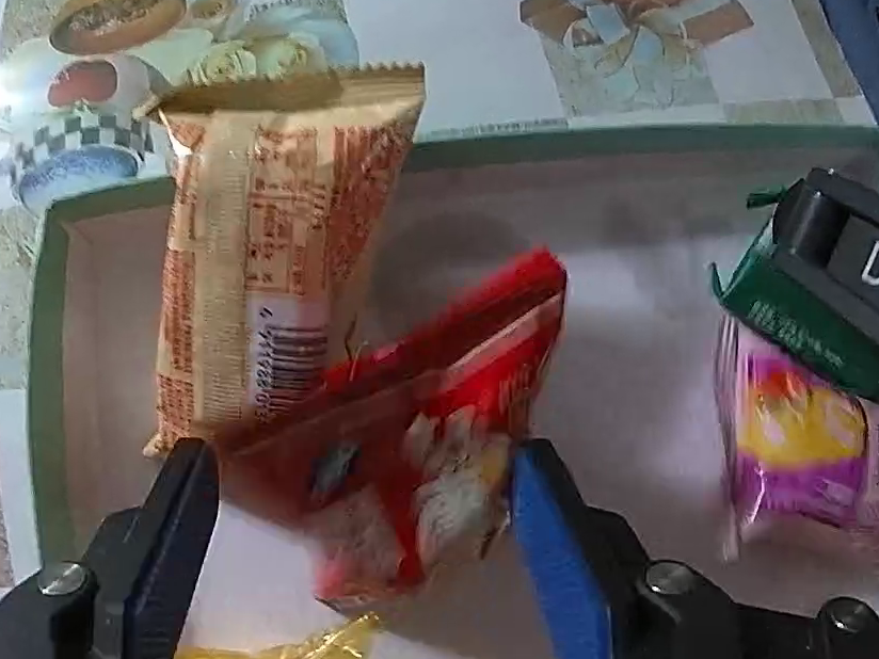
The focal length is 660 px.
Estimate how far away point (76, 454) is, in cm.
16.2
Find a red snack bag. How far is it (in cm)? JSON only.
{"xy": [388, 465], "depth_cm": 14.0}
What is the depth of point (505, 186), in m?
0.190
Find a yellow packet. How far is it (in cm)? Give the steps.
Location: (287, 166)
Edge pixels: (283, 78), (287, 404)
Size in pixels = √((287 − 283)² + (404 − 78)²) = 326 px
Real size ≈ 7.2 cm
Distance from the camera = focal length × real size / size in pixels = 660 × 7.2 / 326 = 14.6 cm
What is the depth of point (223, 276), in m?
0.134
